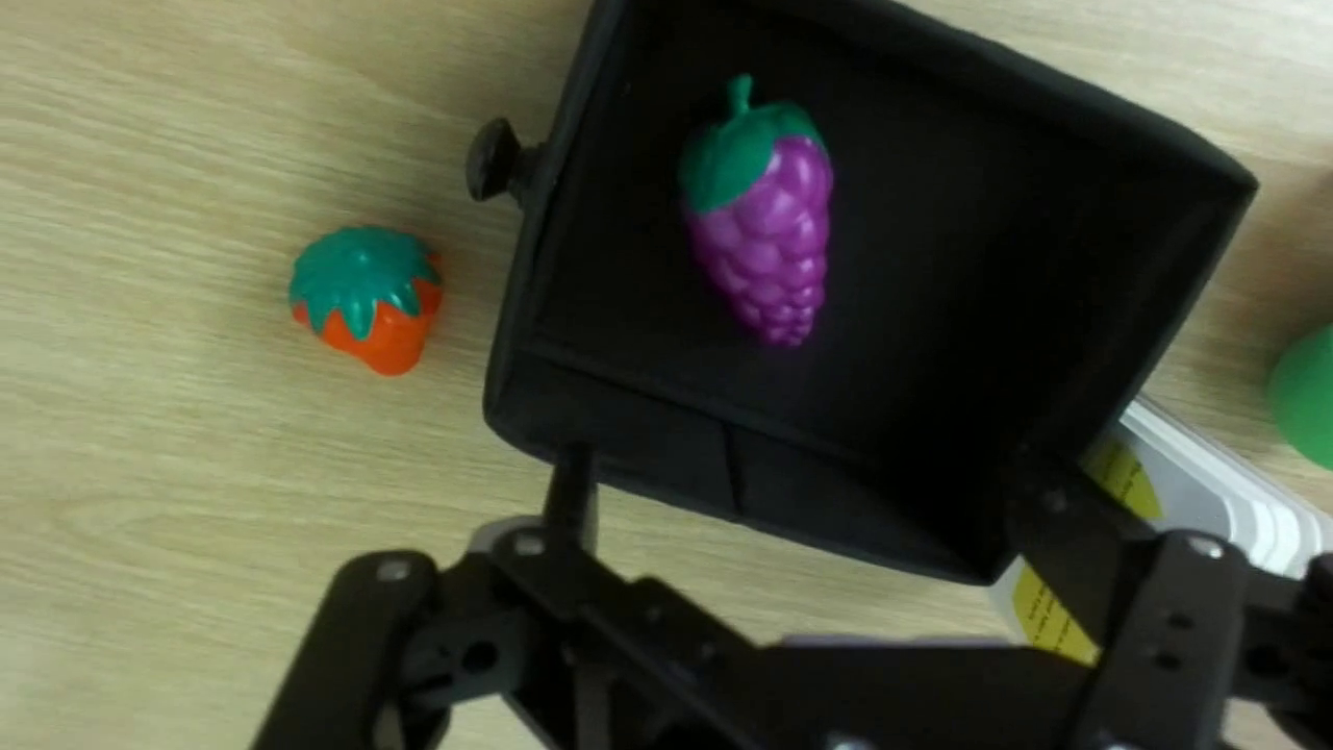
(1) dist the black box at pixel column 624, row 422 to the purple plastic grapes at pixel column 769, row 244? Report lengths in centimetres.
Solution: 6.9 cm
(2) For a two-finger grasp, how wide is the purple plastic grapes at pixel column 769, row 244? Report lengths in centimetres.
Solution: 3.9 cm
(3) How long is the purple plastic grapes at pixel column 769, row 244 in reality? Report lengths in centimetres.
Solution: 6.1 cm
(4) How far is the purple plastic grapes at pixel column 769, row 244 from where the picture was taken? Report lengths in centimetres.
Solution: 20.3 cm
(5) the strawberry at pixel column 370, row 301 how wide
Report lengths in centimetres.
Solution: 4.4 cm
